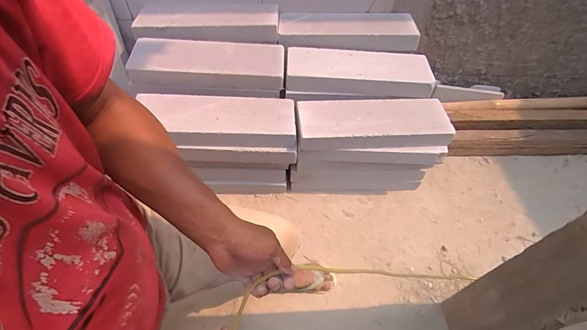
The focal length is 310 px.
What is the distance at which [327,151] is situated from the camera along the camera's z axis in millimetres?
1186

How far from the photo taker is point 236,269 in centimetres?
44.6

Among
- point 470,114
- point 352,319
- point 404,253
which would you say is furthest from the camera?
point 470,114

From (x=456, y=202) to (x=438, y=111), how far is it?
462 mm

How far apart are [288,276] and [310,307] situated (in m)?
0.74

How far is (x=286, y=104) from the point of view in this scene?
125.0 cm

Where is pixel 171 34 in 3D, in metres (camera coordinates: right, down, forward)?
(-0.500, -0.535, 1.309)

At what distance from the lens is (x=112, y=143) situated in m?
0.40

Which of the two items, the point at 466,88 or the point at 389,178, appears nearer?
the point at 389,178

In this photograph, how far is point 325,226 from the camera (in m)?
1.32

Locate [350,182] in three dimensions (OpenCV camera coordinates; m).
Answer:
(0.255, 0.082, 1.390)

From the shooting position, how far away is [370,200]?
55.53 inches

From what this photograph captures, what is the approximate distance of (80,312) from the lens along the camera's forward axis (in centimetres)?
30.0

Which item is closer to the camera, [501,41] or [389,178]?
[389,178]

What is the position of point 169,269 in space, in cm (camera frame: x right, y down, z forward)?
(-22.2, 18.8, 56.1)

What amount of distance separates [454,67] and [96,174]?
1.85m

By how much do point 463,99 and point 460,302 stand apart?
1.13 m

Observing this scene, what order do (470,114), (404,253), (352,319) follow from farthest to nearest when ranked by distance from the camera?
(470,114) → (404,253) → (352,319)

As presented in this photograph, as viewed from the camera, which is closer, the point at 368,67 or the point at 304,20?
the point at 368,67

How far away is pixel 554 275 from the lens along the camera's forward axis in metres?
0.68

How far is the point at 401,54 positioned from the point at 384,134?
1.440ft

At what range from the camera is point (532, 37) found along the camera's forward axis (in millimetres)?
1623

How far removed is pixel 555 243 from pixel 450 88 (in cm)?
120.0
